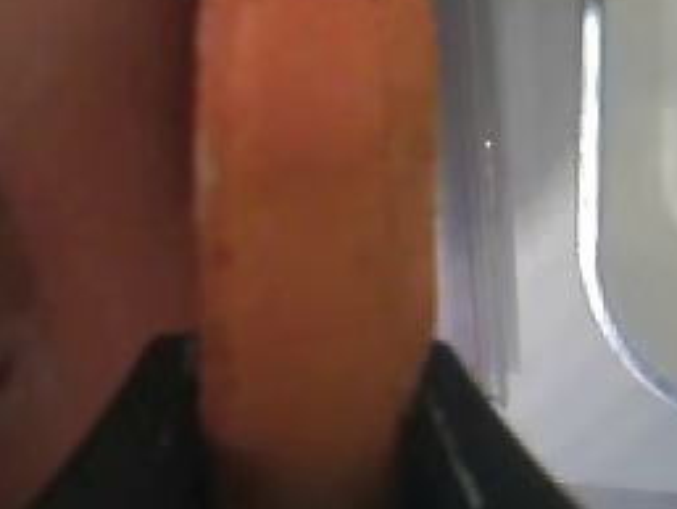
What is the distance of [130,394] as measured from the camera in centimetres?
10.4

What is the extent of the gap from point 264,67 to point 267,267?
0.014m

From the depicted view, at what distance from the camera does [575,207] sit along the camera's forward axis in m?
0.193

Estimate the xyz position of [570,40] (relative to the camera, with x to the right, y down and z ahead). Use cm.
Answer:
(3.2, -2.9, 17.7)

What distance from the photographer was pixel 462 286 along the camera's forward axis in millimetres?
205

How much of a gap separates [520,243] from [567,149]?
1.9 centimetres

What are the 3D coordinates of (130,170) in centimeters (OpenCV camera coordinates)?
(-2.4, -1.0, 15.1)

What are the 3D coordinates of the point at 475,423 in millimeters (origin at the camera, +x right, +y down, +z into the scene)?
(10, 13, 101)

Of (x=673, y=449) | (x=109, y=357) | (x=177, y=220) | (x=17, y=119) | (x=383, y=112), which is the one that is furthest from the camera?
(x=673, y=449)

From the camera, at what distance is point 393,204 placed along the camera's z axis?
9.0cm

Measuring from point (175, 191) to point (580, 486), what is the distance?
101mm

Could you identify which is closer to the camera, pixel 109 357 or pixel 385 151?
pixel 385 151

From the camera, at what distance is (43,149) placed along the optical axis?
0.129 m

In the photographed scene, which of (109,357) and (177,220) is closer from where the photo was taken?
(109,357)

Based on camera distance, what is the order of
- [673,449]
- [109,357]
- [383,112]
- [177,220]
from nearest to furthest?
[383,112]
[109,357]
[177,220]
[673,449]

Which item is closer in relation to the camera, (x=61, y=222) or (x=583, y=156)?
(x=61, y=222)

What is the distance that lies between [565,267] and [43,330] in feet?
0.313

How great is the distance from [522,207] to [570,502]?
0.349 feet

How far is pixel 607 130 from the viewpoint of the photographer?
0.601ft

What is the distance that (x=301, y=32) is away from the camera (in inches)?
3.49

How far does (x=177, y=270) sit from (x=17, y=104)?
48 millimetres

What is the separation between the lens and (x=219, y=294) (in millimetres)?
92

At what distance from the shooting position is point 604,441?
22.1 centimetres
